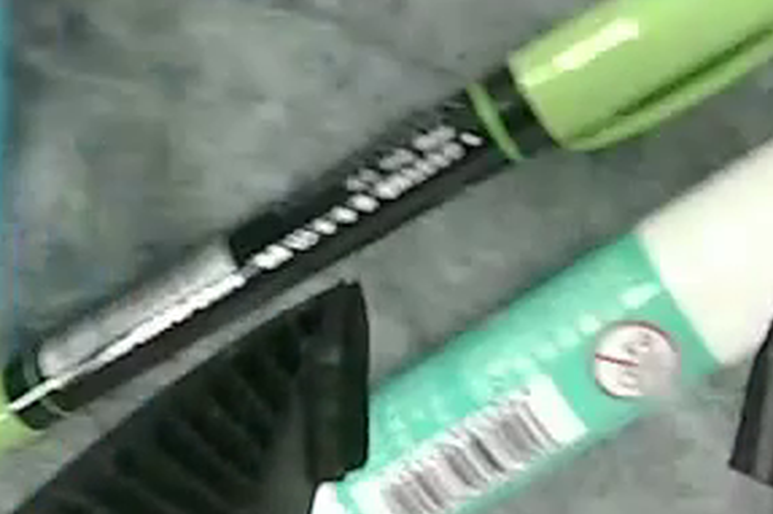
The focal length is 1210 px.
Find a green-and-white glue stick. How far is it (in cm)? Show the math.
Pixel: (669, 305)
Edges: (512, 305), (597, 442)
Size in pixels = sqrt((597 - 512)**2 + (442 - 305)**2) = 161 px
Real size ~ 2.0 cm
Depth = focal length * real size / size in pixels = 1210 * 2.0 / 161 = 15.0 cm
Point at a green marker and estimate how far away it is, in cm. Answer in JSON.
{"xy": [728, 4], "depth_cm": 13.8}
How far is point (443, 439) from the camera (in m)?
0.14
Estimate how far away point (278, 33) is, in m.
0.15
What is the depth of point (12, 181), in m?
0.15
